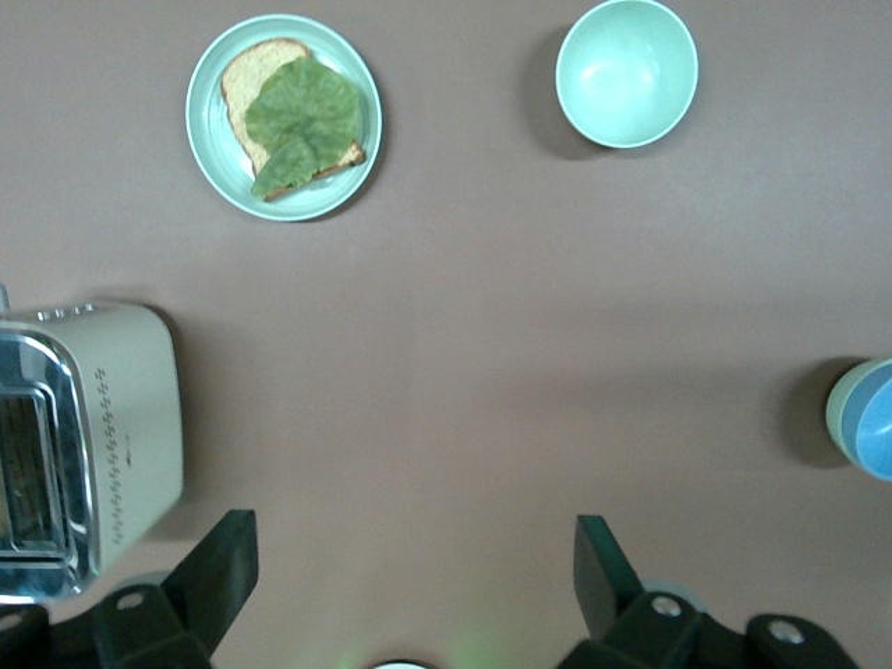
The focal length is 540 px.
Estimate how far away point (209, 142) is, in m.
0.558
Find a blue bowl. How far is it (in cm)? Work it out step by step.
Pixel: (859, 403)
Endpoints: (859, 365), (859, 466)
Size in the image = 466 − 365 = 101 px
Real size ≈ 10.9 cm
Depth = focal length × real size / size in the image = 540 × 10.9 / 101 = 58.3 cm
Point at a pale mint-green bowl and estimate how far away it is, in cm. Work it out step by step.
Pixel: (627, 75)
Endpoints: (556, 73), (697, 73)
Size in the image = 697 − 556 = 141 px
Real size ≈ 13.5 cm
Depth = focal length × real size / size in the image = 540 × 13.5 / 141 = 51.7 cm
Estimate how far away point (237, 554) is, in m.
0.138
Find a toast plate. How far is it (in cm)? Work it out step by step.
Pixel: (220, 159)
Endpoints: (186, 117), (381, 117)
Size in the image = 381 − 186 = 195 px
Real size ≈ 19.8 cm
Depth = focal length × real size / size in the image = 540 × 19.8 / 195 = 54.8 cm
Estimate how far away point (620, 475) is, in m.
0.642
